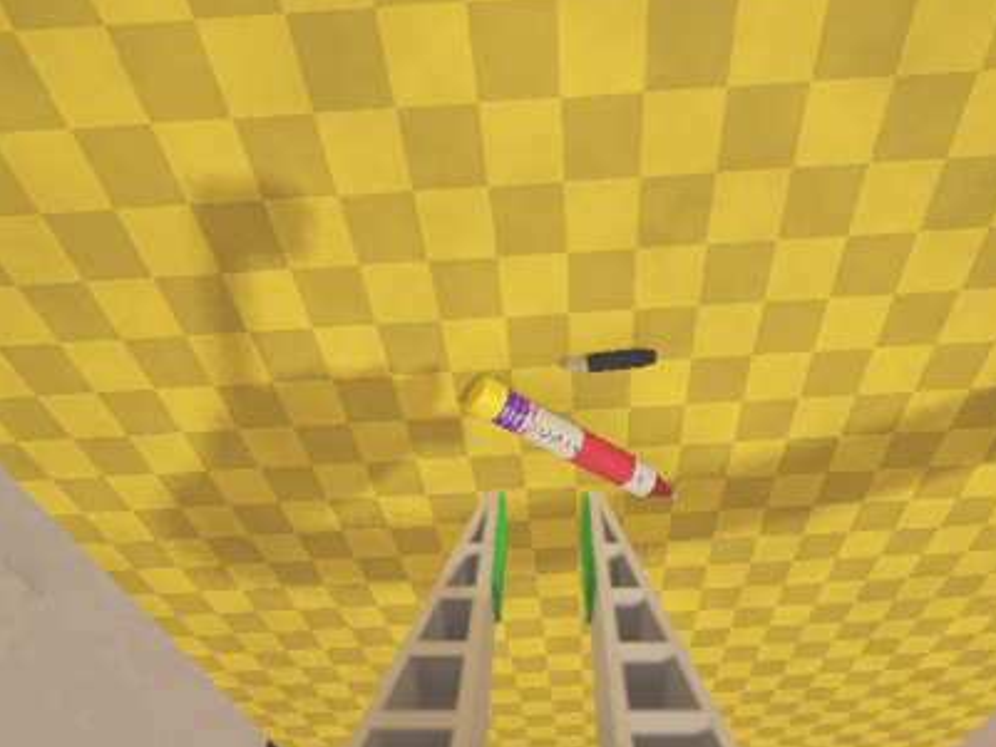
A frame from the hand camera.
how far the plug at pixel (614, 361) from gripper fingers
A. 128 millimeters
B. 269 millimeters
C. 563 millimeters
A
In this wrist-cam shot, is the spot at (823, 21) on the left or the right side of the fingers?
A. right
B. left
A
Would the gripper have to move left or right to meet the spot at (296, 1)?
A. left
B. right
A
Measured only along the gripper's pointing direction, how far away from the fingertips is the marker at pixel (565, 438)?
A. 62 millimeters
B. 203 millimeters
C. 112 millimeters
C
